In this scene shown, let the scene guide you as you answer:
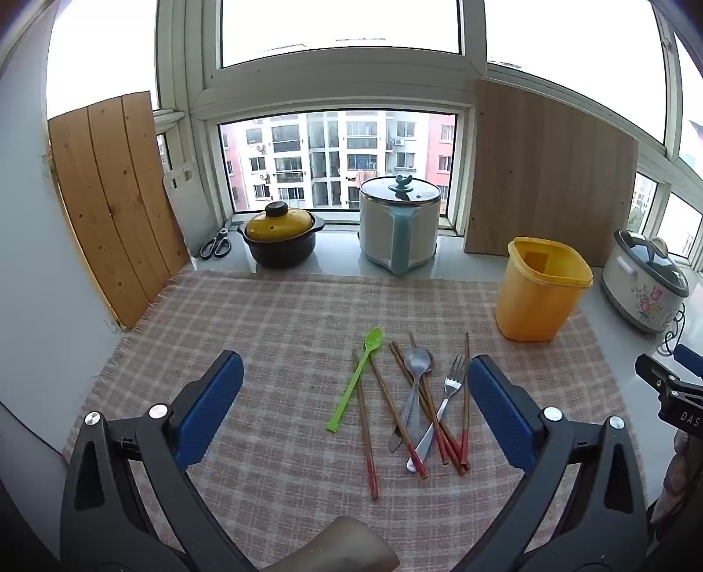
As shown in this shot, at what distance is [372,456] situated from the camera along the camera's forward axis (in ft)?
0.86

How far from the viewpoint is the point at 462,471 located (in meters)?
0.23

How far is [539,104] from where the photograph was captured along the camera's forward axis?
1.322 feet

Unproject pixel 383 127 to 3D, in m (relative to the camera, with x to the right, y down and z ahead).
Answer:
(0.076, -0.369, 0.590)

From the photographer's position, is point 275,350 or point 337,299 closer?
point 275,350

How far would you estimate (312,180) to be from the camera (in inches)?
27.32

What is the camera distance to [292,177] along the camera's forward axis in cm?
69.2

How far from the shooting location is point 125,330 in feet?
1.30

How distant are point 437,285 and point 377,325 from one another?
15.7cm

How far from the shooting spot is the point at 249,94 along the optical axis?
0.50 m

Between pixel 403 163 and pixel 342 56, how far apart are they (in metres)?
0.31

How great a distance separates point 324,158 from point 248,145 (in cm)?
21.8

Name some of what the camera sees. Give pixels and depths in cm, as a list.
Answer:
- yellow tub [543, 291]: 30.4 cm
- steel spoon [415, 379]: 33.4 cm
- green plastic spoon [358, 374]: 34.7 cm
- checked cloth [264, 317]: 44.6 cm
- steel fork [450, 390]: 32.5 cm
- yellow-lidded black pot [281, 238]: 51.5 cm

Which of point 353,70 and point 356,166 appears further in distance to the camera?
point 356,166

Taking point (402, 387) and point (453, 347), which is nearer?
point (402, 387)

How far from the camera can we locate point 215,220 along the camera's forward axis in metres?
0.70

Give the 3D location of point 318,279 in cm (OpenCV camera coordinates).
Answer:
(-6.7, 0.3, 52.6)

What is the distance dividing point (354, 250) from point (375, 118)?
0.33 m
